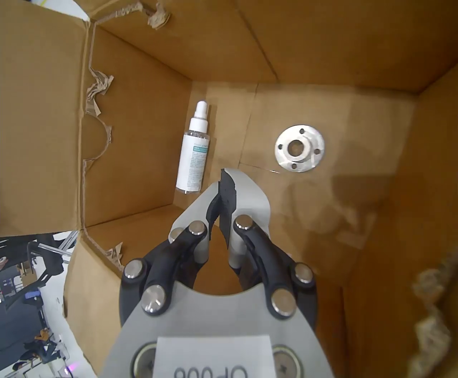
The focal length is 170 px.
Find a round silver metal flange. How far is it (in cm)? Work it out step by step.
Position in the image: (299, 147)
Endpoints: (274, 148), (324, 148)
Size in the image = 324 − 274 = 50 px
Physical size ≈ 5.5 cm
Distance = focal length × physical size / size in the image = 170 × 5.5 / 50 = 18.7 cm
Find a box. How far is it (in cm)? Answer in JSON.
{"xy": [355, 70], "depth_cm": 14.2}
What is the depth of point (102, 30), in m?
0.16
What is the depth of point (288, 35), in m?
0.12
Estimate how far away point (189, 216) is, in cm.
9.4
